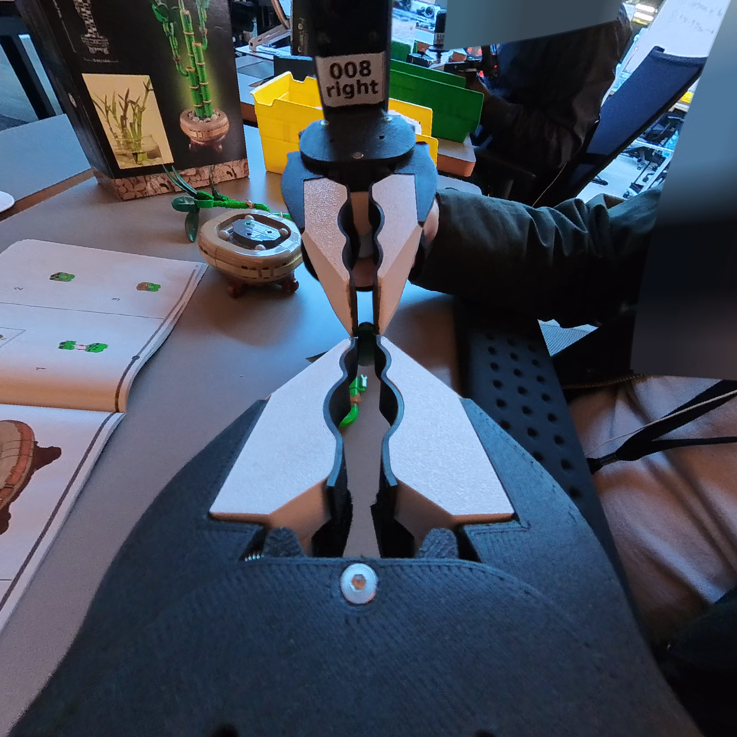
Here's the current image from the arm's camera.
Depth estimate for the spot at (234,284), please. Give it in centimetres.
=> 31 centimetres.
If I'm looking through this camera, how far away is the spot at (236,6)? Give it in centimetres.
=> 342 centimetres.
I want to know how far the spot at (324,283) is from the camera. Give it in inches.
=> 6 inches.
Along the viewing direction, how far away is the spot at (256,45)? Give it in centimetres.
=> 107 centimetres.
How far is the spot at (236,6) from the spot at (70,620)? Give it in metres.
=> 5.42 metres.
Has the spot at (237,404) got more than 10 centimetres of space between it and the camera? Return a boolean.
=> True
